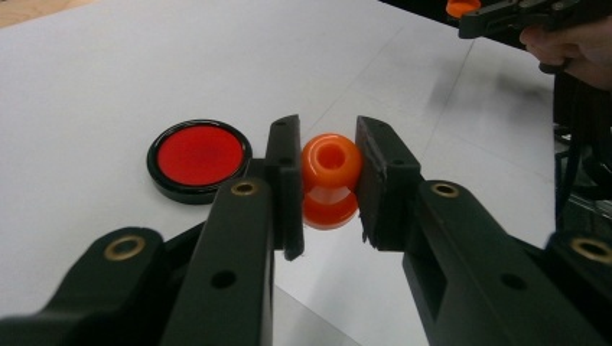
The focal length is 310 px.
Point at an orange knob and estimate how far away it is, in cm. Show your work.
Location: (329, 153)
Opposite edges: (331, 134), (331, 228)
Span in the image = 228 − 134 = 94 px
Actual span ≈ 3.1 cm
Depth = focal length × actual span / span in the image = 310 × 3.1 / 94 = 10.2 cm
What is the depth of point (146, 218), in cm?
18.9
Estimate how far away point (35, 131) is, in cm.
21.8
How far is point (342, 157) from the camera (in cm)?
9.8
